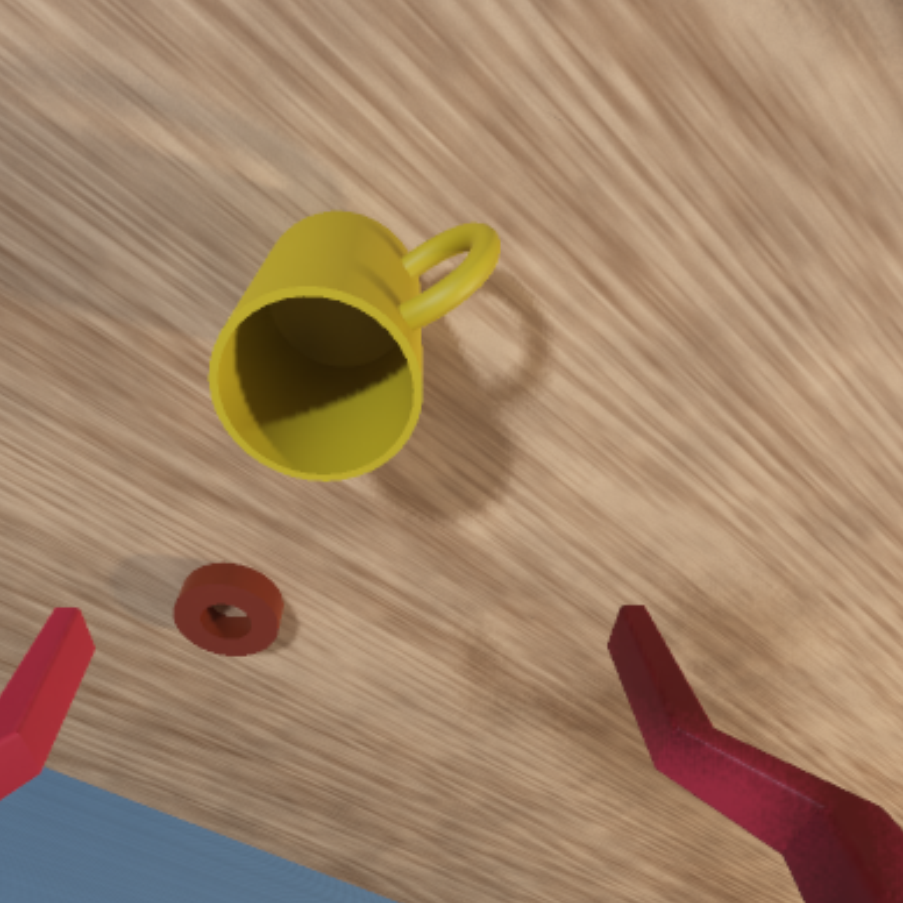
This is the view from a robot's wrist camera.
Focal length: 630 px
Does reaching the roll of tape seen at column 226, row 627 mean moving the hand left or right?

left

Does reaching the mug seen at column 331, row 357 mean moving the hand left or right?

left

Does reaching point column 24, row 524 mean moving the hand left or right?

left

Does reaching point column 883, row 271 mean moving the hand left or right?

right

